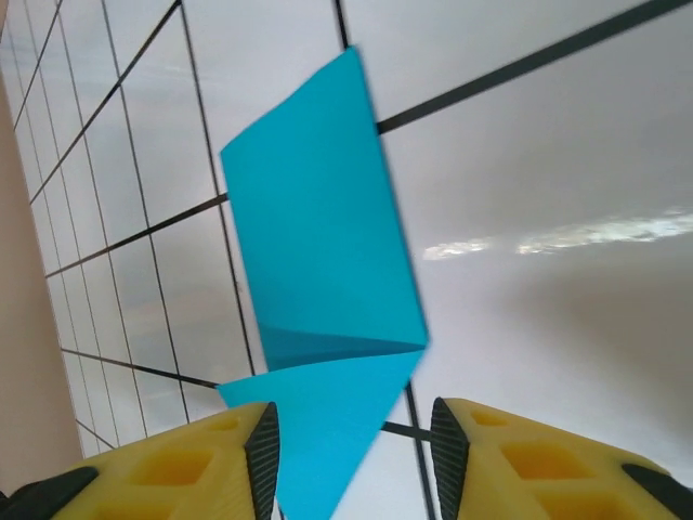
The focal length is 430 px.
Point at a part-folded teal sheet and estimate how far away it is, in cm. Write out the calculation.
Pixel: (326, 257)
Edge pixels: (265, 114), (350, 479)
Span in pixels = sqrt((350 - 265)^2 + (479 - 114)^2) = 375 px
Real span: about 15.2 cm
Depth = focal length * real span / span in pixels = 430 * 15.2 / 375 = 17.4 cm
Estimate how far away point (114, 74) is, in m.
0.28
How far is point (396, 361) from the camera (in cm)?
14.4
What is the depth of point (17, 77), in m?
0.49
